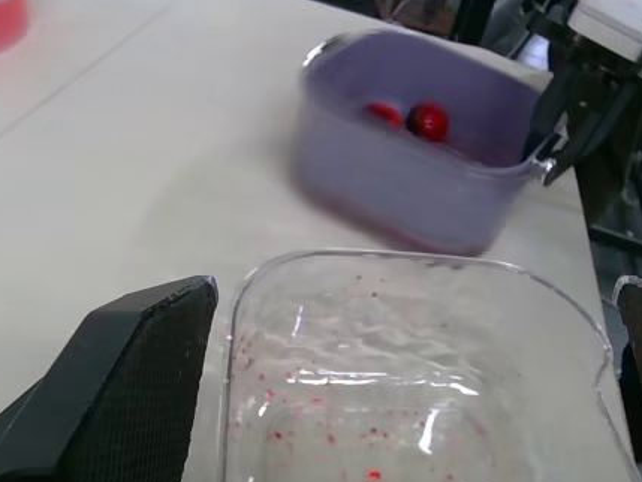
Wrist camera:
Q1. Is pixel (250,424) nearer the camera than pixel (458,114) is? (Y/N)
A1. Y.

Q2. Need to know the nearer one: pixel (14,62) or pixel (478,452). Answer in a sentence.
A2. Of pixel (14,62) and pixel (478,452), the shallower in depth is pixel (478,452).

Q3. Depth estimate for pixel (309,449), please. Answer in a sentence.
A3. In this image, the depth of pixel (309,449) is roughly 9.9 inches.

